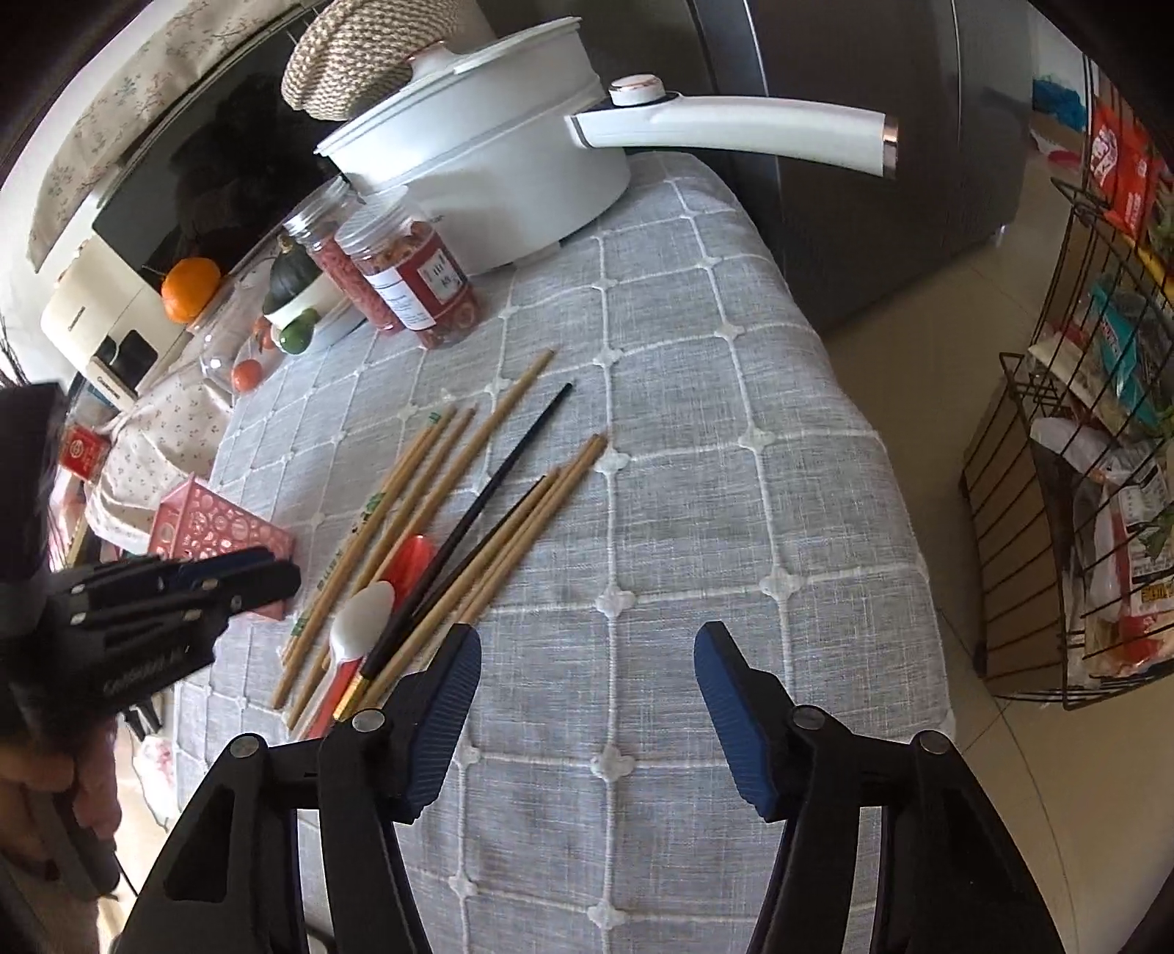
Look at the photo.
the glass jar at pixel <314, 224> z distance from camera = 23.2 cm
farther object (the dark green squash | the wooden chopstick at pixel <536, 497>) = the dark green squash
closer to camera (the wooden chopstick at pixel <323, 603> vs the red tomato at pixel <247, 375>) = the wooden chopstick
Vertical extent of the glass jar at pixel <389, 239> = 11.5 cm
